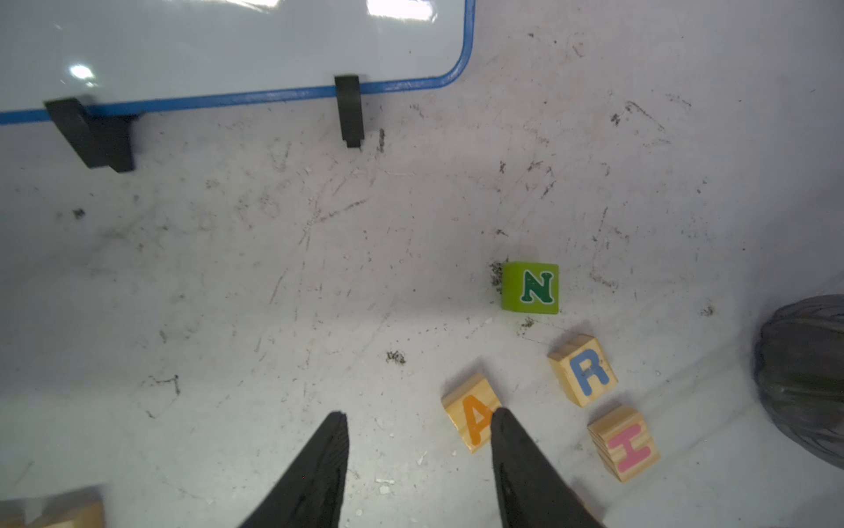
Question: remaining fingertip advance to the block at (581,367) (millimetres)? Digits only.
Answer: 78

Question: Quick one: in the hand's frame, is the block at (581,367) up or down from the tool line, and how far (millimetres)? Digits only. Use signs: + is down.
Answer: 53

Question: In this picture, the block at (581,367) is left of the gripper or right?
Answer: right

